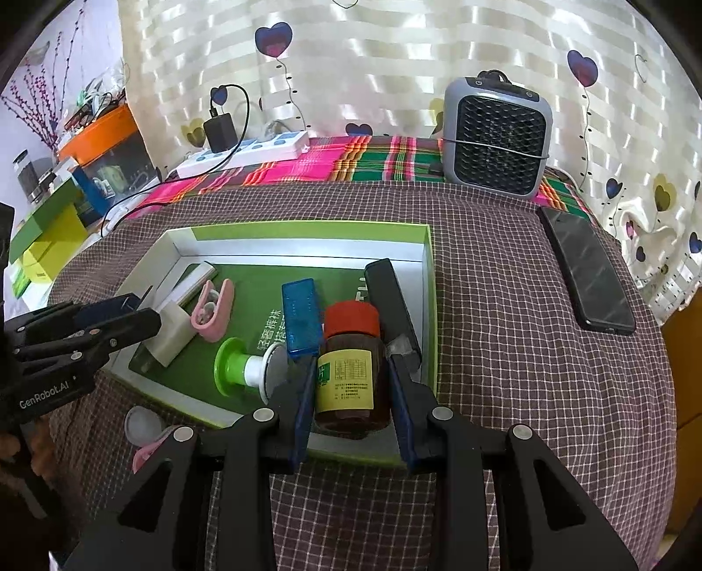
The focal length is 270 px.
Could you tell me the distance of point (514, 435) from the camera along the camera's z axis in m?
0.060

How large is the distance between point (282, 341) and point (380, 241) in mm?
95

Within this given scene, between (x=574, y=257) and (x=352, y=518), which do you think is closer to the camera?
(x=352, y=518)

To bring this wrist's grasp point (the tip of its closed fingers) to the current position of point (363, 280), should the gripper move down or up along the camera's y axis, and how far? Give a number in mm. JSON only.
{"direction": "up", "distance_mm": 46}

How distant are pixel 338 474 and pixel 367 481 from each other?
0.59 inches

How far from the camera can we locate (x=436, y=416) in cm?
7.4

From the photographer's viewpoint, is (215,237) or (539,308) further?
(215,237)

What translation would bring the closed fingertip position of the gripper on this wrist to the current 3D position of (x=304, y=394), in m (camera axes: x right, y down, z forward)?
(-0.017, -0.002, -0.041)

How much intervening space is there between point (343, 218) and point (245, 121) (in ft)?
1.218

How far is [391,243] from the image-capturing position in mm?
186

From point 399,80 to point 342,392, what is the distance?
17.03 inches

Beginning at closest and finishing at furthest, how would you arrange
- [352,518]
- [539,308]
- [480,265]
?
[352,518]
[539,308]
[480,265]

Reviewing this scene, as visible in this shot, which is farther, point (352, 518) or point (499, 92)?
point (499, 92)

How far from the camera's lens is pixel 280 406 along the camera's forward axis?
0.082 meters

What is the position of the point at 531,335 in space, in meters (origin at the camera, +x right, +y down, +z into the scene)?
(0.122, 0.027, 0.149)

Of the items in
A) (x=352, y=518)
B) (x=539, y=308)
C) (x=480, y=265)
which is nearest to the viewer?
(x=352, y=518)

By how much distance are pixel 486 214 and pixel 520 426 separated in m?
0.226

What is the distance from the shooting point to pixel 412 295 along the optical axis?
0.581 feet

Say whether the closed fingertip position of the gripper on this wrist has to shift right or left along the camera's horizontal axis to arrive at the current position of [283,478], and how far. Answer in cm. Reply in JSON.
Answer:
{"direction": "left", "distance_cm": 3.4}

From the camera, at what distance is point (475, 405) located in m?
0.127

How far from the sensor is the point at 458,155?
23.2 cm

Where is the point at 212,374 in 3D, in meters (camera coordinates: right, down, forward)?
(-0.087, 0.050, 0.151)

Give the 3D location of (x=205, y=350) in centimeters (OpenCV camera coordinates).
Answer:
(-9.8, 3.8, 16.2)

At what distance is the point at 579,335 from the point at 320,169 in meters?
0.339

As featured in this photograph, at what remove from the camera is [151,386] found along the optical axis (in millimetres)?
144

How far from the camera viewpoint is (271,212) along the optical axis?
0.871 ft

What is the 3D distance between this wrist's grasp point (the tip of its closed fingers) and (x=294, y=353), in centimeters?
3.5
